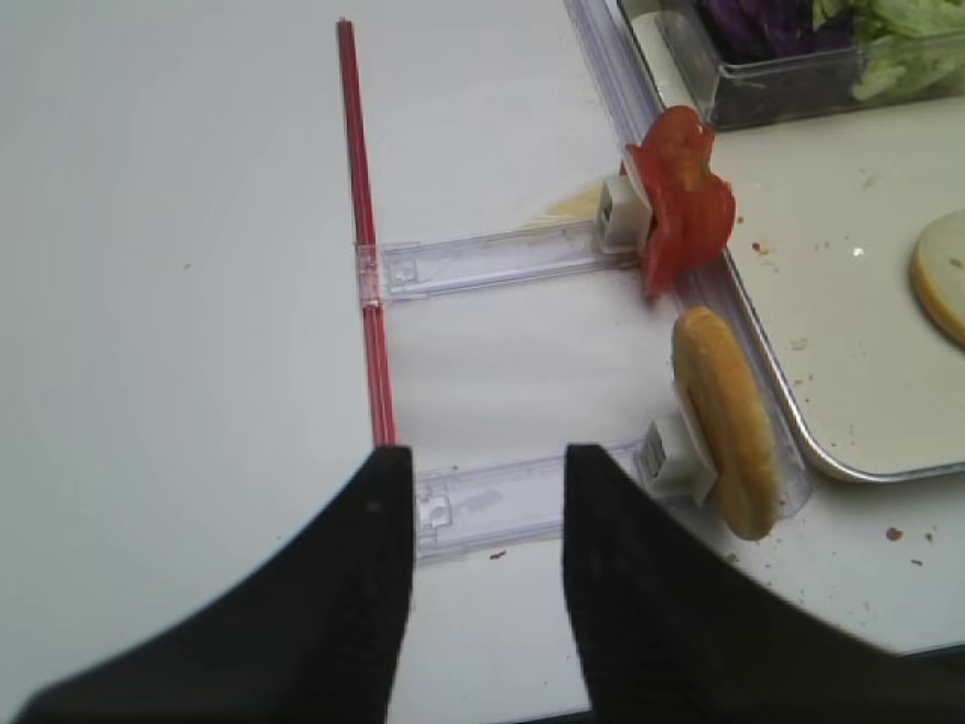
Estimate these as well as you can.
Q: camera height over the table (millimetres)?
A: 325mm
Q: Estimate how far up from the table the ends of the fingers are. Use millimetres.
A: 208mm
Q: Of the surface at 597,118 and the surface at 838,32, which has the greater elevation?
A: The surface at 838,32
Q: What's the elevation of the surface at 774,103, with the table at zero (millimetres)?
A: 18mm
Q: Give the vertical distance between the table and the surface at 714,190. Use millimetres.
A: 52mm
